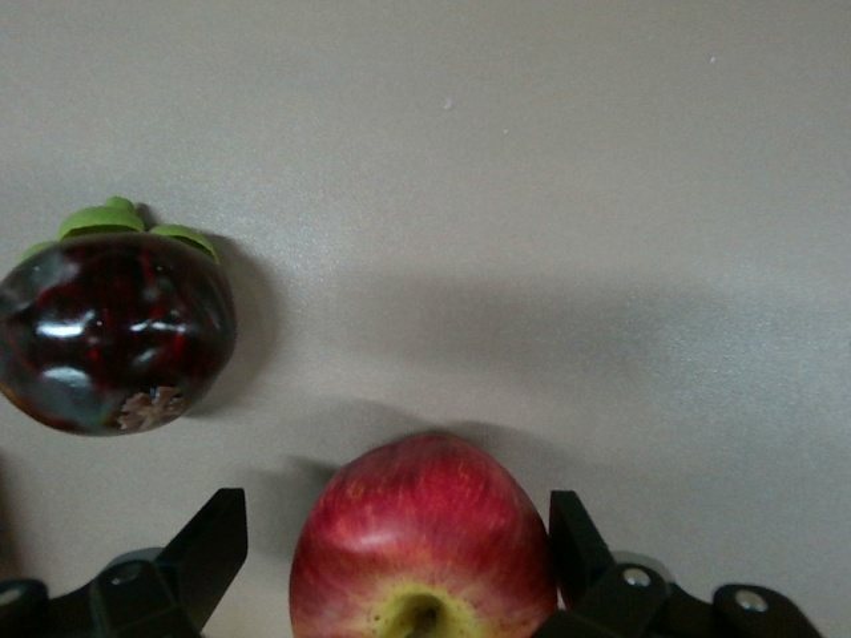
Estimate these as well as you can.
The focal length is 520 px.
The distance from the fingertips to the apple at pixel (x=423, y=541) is 1.9 in.
